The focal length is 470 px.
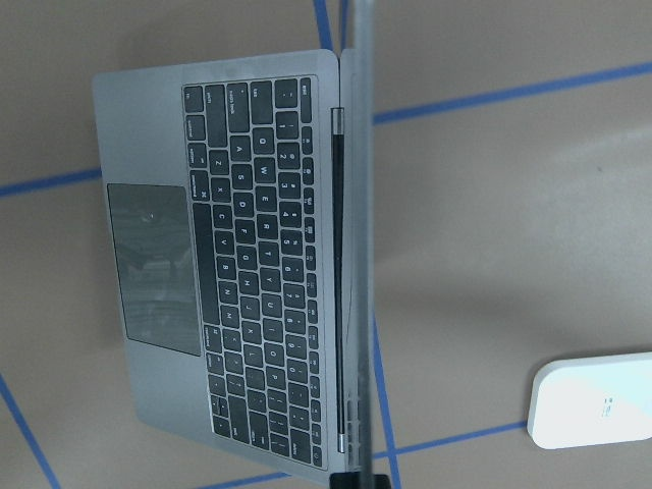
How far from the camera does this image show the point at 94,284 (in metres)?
0.469

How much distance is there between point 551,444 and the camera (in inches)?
21.59

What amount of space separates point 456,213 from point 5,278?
1.464 feet

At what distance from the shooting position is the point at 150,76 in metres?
0.334

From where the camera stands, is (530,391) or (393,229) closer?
(393,229)

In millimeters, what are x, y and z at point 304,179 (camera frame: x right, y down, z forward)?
(-14, -43, 306)

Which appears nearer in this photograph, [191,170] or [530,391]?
[191,170]

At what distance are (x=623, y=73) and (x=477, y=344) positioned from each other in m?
0.301

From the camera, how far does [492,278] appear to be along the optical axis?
1.618 feet

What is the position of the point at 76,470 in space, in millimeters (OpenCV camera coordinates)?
(-281, 253, 531)

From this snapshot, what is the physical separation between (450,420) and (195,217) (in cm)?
38.3

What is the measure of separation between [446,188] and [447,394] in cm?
23.8

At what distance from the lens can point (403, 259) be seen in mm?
477

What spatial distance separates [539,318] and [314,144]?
356mm

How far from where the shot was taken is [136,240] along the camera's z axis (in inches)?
14.92

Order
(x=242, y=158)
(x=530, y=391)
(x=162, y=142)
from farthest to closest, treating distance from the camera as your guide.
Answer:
(x=530, y=391)
(x=162, y=142)
(x=242, y=158)

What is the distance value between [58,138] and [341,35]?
0.263m

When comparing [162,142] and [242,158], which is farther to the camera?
[162,142]

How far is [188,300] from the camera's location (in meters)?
0.374

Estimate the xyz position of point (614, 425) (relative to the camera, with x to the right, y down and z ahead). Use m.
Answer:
(0.337, 0.209, 0.548)

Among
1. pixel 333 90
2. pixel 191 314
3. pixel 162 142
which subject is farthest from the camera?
pixel 191 314

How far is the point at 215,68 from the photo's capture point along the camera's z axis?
312mm

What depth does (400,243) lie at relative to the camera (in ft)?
1.551
